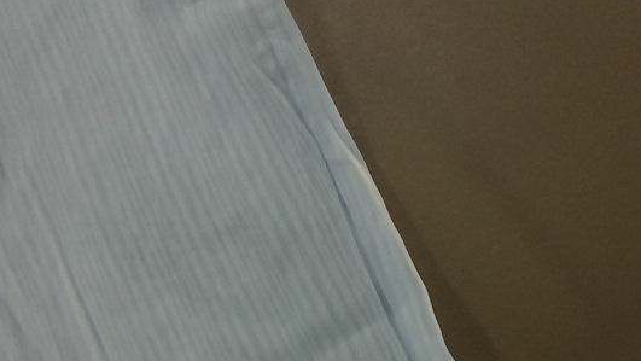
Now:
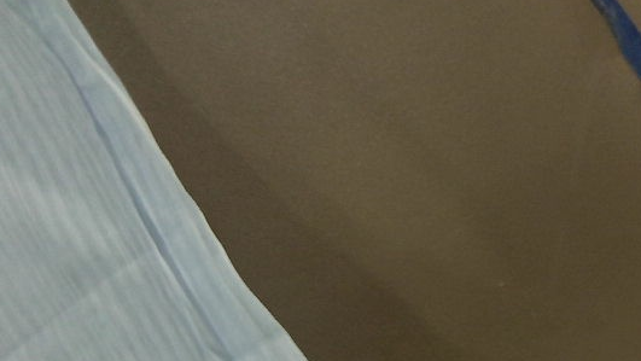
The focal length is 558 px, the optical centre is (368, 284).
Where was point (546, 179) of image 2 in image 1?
out of view
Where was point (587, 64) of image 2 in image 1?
out of view
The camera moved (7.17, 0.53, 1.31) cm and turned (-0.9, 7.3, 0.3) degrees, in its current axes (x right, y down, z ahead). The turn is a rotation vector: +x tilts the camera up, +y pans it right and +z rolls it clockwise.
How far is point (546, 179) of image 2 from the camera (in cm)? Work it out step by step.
Match in image 1: out of view, so can't triangulate
Estimated depth ~ 20.1 cm
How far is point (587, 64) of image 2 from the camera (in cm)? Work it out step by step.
Match in image 1: out of view, so can't triangulate
Estimated depth ~ 20.3 cm
